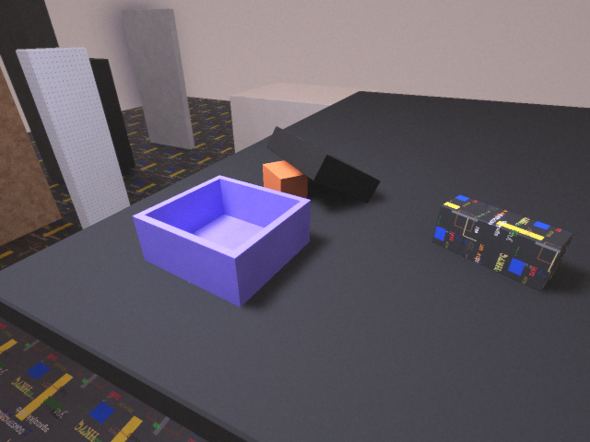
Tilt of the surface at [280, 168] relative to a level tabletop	0 deg
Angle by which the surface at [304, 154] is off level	60 deg
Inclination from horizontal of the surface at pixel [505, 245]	90 deg
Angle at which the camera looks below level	30 deg
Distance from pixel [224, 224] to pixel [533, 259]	271 millimetres
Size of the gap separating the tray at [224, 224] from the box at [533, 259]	117 millimetres
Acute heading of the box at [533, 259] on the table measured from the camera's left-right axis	50 deg
